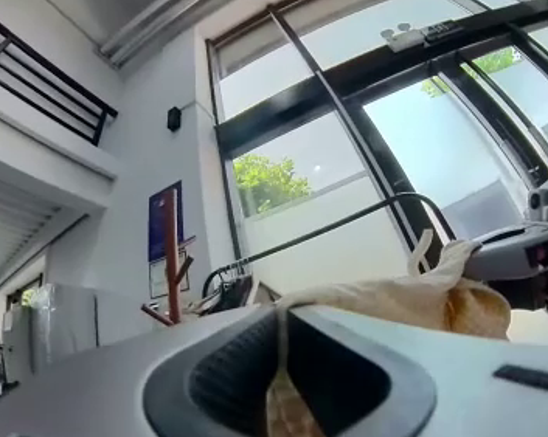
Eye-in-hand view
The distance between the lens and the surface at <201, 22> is 2.21 meters.
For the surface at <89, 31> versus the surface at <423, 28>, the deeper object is the surface at <89, 31>.
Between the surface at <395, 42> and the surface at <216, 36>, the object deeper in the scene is the surface at <216, 36>.
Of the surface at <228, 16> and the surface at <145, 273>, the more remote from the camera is the surface at <228, 16>.
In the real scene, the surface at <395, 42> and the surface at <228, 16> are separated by 2.14 meters, point to point.
